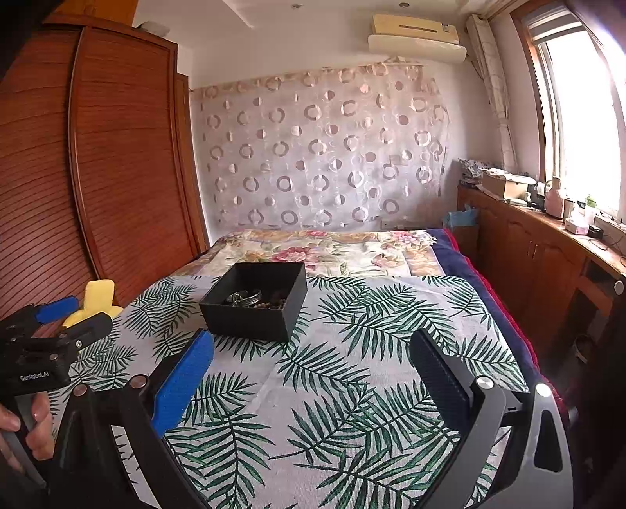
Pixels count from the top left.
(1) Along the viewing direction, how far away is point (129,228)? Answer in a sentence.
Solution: Measured from the camera, point (129,228) is 86.3 centimeters away.
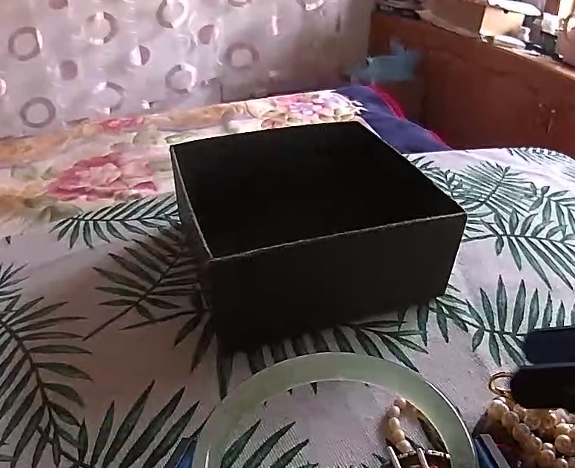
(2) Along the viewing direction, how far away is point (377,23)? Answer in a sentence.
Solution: Measured from the camera, point (377,23) is 206.5 centimeters away.
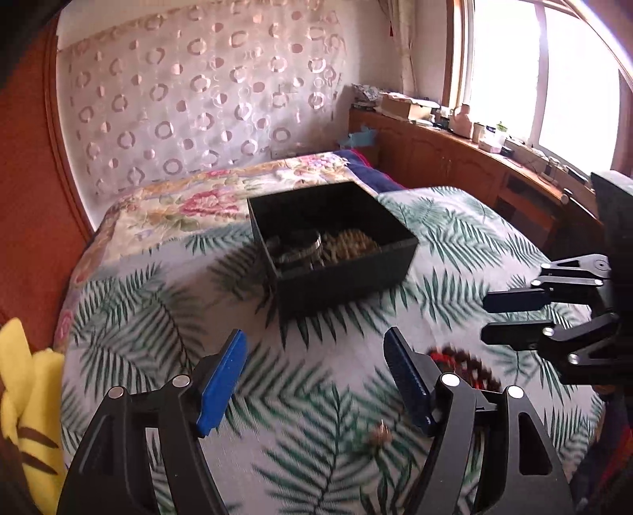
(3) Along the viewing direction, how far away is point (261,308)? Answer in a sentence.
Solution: Measured from the camera, point (261,308) is 21.3 centimeters away.
